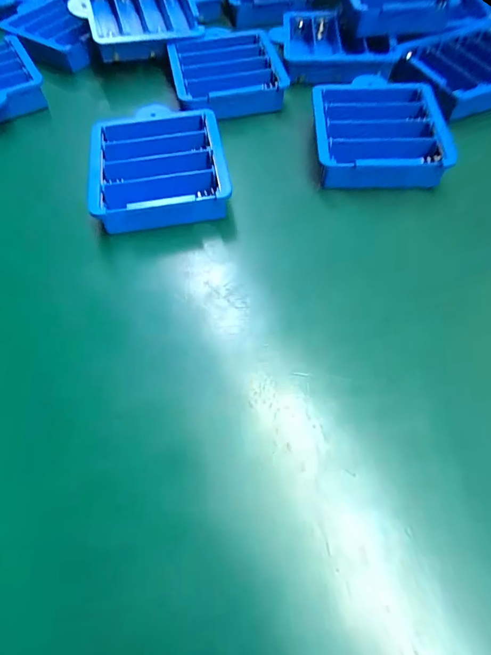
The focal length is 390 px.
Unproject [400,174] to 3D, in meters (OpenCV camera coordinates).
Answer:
(0.073, -0.072, 0.183)

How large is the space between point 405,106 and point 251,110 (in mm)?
83

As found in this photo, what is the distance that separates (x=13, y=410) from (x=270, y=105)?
3.336 ft

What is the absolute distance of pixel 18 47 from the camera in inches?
9.63

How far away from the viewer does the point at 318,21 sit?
246 millimetres

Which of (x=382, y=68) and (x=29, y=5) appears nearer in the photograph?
(x=382, y=68)

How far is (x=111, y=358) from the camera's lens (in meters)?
0.93

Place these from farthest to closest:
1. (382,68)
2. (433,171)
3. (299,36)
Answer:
(299,36), (382,68), (433,171)

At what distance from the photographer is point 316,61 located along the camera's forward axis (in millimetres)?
220

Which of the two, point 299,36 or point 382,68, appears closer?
point 382,68

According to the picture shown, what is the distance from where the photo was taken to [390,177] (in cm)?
18.3

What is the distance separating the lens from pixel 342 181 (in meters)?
0.19

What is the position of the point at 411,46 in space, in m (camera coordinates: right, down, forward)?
(0.096, -0.162, 0.224)

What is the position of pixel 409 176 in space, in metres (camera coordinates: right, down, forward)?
(0.077, -0.071, 0.184)

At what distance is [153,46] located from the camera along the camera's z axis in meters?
0.24

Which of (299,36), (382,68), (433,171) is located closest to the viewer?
(433,171)

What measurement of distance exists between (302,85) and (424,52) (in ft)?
0.24

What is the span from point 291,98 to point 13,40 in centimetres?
18.0

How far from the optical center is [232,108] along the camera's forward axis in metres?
0.22

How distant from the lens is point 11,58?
0.786ft

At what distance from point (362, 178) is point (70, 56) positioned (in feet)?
0.68

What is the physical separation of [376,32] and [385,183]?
0.375 feet
